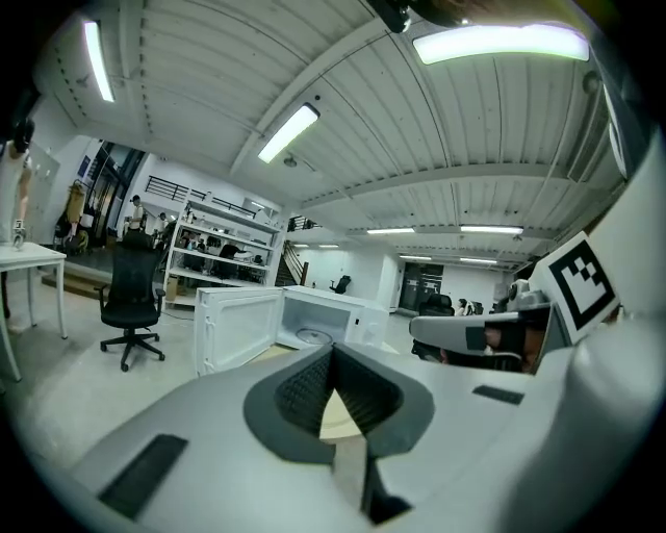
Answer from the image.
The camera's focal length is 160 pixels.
> Tell me the distance from the viewpoint to the spot at pixel (258, 289). I need it in metres. Tell me briefly.
The spot at pixel (258, 289) is at a depth of 0.450m.
> Find the depth of the spot at pixel (223, 299). I need it in metres. Answer in a sentence.
From the look of it, the spot at pixel (223, 299) is 0.313m from the camera.
> Please give distance of the spot at pixel (392, 305) from the spot at pixel (357, 305). I need it in metres. Answer in a sentence.
The estimated distance from the spot at pixel (357, 305) to the spot at pixel (392, 305) is 5.198m.
> What's the depth to the spot at pixel (357, 305)? I need it in metres. Tell me briefly.
The spot at pixel (357, 305) sits 0.601m from the camera.
> The spot at pixel (319, 272) or the spot at pixel (212, 326), which one's closer? Answer in a sentence.
Of the two, the spot at pixel (212, 326) and the spot at pixel (319, 272), the one nearest the camera is the spot at pixel (212, 326).
> Let me know the depth of the spot at pixel (392, 305). I need it in metres. Answer in a sentence.
Along the camera's viewing axis, the spot at pixel (392, 305) is 5.224m out.
> I need to know: is the spot at pixel (429, 285) over 9m from the camera? (Y/N)
N.
